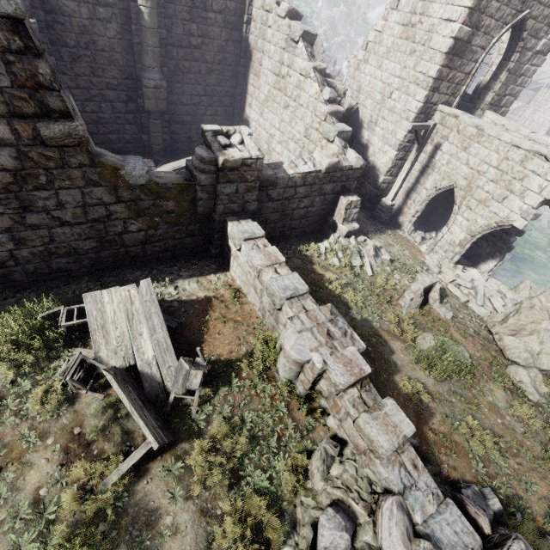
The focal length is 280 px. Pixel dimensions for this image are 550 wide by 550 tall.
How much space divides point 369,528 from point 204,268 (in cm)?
721

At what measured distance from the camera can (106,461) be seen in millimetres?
4703

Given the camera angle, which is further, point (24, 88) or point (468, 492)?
point (468, 492)

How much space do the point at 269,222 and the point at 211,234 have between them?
2232mm

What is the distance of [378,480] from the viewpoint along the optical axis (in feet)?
16.2

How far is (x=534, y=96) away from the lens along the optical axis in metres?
51.2

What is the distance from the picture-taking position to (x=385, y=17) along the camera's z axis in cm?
1277

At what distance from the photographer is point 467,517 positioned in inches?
187

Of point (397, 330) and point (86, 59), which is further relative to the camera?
point (86, 59)

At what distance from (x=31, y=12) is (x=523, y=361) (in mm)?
19085

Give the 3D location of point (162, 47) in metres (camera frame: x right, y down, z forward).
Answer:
(-4.98, -10.09, 12.20)

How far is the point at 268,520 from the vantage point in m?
4.45

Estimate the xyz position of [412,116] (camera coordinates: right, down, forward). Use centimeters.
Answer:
(602, -696, 1208)

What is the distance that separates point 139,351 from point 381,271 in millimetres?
8651

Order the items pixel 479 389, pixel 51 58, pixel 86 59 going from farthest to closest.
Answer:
1. pixel 86 59
2. pixel 51 58
3. pixel 479 389

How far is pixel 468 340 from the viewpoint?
8.62 metres

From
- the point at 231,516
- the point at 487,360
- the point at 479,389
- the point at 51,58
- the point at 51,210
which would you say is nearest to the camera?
the point at 231,516

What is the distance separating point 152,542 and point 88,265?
644 centimetres

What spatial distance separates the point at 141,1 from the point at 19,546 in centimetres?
1618

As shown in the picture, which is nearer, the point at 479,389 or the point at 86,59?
the point at 479,389

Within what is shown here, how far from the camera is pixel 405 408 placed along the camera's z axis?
6.45m

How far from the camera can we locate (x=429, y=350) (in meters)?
7.48

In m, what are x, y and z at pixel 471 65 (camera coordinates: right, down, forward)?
(8.07, -8.60, 11.30)
